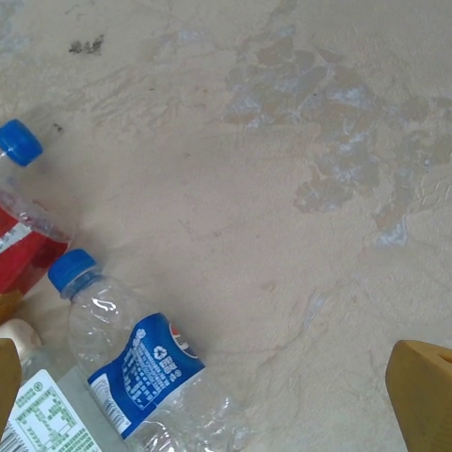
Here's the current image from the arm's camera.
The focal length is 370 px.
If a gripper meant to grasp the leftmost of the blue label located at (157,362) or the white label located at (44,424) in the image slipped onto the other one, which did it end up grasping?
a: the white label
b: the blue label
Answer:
b
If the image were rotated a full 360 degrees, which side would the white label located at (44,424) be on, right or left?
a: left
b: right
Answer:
a
